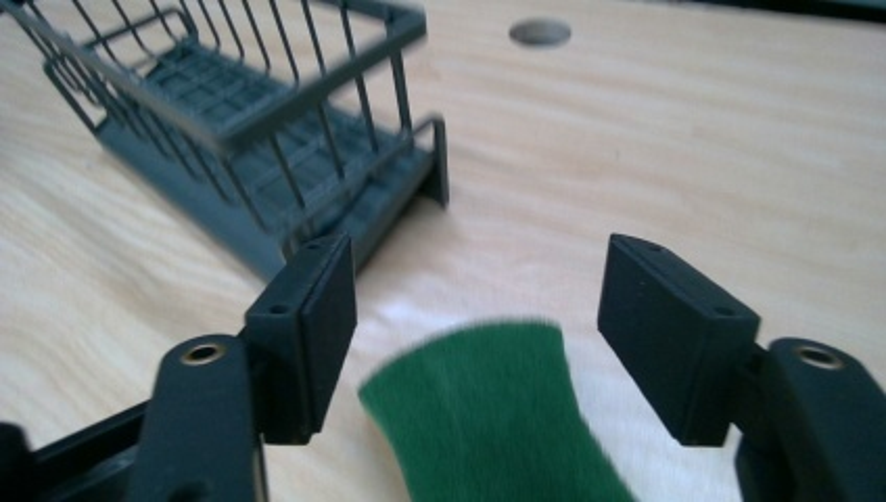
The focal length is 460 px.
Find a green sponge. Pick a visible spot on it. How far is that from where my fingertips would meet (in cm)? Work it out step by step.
Where the fingertips would meet: pixel (478, 277), depth ≈ 11.2 cm
Green sponge: pixel (492, 413), depth ≈ 14.3 cm
Forward = object depth − fingertip depth = 14.3 − 11.2 = 3.1 cm
Right of the fingertips ≈ 0.7 cm
Down from the fingertips ≈ 4.5 cm
Straight-line distance = √(forward² + right² + down²) = √(3.1² + 0.7² + 4.5²) = 5.5 cm
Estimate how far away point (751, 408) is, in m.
0.068
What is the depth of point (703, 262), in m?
0.211
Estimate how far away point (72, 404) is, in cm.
19.1
